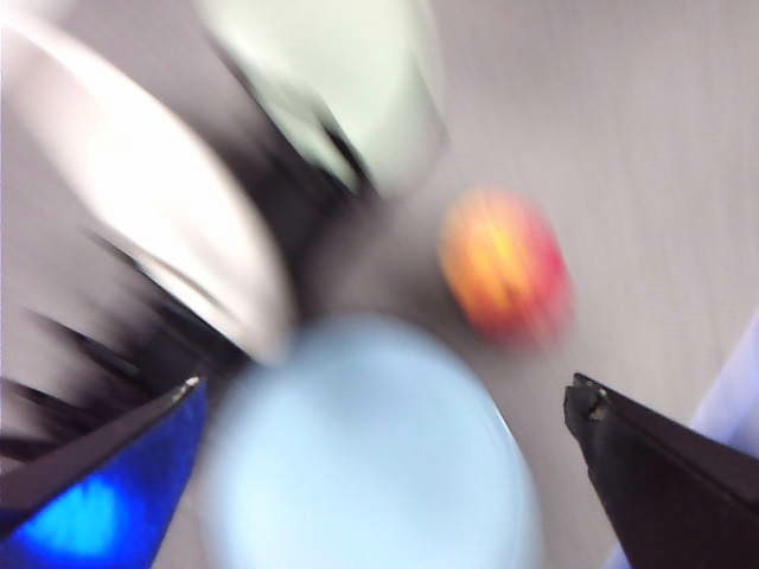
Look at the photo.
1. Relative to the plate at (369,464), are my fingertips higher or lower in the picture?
Higher
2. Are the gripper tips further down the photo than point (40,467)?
No
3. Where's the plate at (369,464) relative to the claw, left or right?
Left
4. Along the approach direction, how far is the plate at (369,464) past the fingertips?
Approx. 17.8cm
